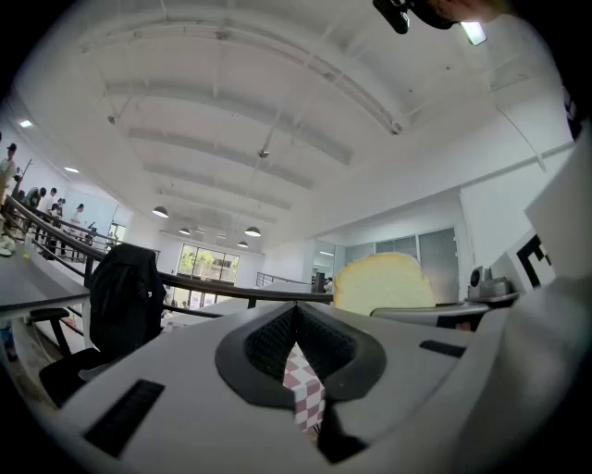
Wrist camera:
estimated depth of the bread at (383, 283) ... 4.9 in.
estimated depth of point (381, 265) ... 5.2 in.
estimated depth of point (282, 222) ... 205.2 in.
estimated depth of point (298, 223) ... 165.0 in.
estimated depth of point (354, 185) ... 97.0 in.
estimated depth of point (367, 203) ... 84.2 in.
